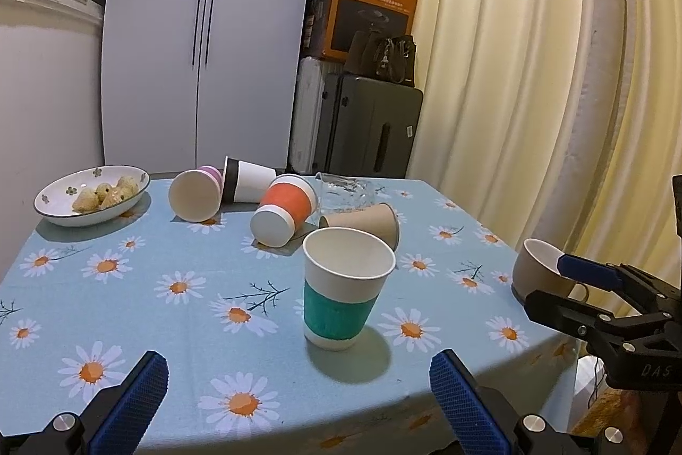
- Using clock directions with 12 straight ahead, is the beige mug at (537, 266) nearer 9 o'clock or 3 o'clock for someone behind the camera facing the same way?
= 3 o'clock
- Gust hitting the beige mug on its outward-facing side: would it move right or left in the photo?
= left
